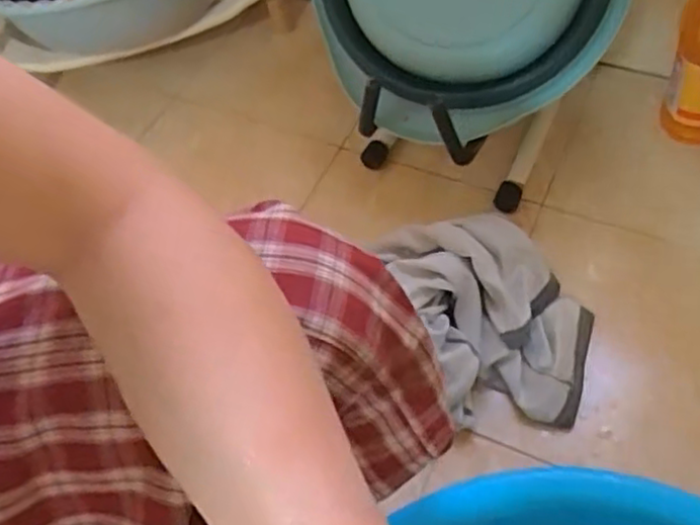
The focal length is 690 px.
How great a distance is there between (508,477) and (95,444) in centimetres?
30.8

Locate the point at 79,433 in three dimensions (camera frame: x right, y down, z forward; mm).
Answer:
(-128, 80, 367)

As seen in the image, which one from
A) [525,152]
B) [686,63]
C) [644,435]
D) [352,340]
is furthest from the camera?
[525,152]

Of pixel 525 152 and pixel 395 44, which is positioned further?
pixel 525 152

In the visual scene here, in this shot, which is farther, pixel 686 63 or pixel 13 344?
pixel 686 63

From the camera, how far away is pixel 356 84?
80.5cm

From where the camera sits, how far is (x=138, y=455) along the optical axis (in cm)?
36.6

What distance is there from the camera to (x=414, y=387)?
42.7 cm

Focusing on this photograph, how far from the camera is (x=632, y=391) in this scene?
708 millimetres

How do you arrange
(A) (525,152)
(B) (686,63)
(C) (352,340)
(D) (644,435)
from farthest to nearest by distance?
(A) (525,152)
(B) (686,63)
(D) (644,435)
(C) (352,340)

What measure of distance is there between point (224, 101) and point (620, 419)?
0.74 metres

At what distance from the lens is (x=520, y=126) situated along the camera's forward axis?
34.05 inches

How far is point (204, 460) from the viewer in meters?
0.29

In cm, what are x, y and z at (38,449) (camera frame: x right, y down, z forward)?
(-15.1, 9.0, 37.9)

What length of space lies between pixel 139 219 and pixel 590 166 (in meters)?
0.72

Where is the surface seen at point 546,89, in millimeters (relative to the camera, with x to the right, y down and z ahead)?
(217, -190, 720)

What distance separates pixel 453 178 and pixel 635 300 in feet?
0.95

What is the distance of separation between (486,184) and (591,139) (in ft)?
0.51

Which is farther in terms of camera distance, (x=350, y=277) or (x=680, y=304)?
(x=680, y=304)

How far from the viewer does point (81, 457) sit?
1.220 ft

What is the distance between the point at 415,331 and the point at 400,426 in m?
0.08

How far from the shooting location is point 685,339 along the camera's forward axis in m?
0.72

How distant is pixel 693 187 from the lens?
2.671 feet
